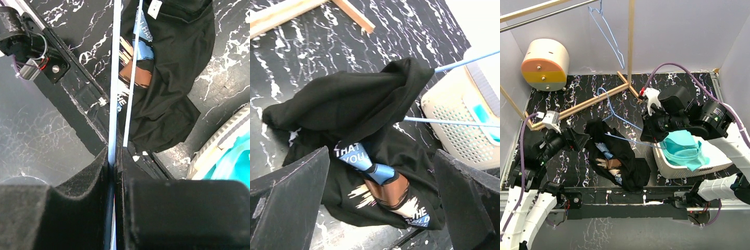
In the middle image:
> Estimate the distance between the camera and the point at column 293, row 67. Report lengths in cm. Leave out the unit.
41.7
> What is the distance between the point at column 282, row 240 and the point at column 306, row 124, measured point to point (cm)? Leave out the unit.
21.5
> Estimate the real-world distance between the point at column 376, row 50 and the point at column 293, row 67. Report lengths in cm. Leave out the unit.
22.1
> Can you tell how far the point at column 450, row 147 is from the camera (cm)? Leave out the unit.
47.9
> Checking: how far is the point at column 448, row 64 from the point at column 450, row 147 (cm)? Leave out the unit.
31.2
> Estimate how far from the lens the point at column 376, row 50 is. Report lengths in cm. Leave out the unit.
53.6
